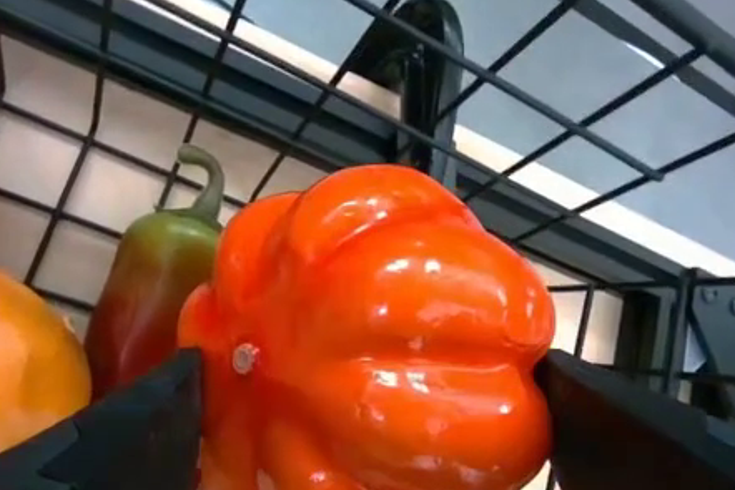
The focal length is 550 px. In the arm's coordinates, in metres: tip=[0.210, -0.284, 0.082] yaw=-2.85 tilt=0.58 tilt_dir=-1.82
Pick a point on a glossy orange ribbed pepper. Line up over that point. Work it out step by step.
Glossy orange ribbed pepper: pixel (376, 364)
Where the gripper would land: (385, 378)
Gap right in the image ≈ -0.011 m
Gap up in the image ≈ 0.002 m
Image right, in the arm's axes = (cos(yaw), sin(yaw)) = (cos(-2.85), sin(-2.85)) = (-0.958, -0.287)
Image up, in the arm's axes = (-sin(yaw), cos(yaw)) = (0.287, -0.958)
Move = gap right * image right + gap up * image up = -0.011 * (-0.958, -0.287) + 0.002 * (0.287, -0.958) = (0.011, 0.001) m
New position = tip + move = (0.210, -0.284) + (0.011, 0.001) = (0.221, -0.283) m
Distance to move = sqrt(0.011^2 + 0.001^2) = 0.011 m
Already lined up (within 0.02 m)? 0.011 < 0.02, so yes
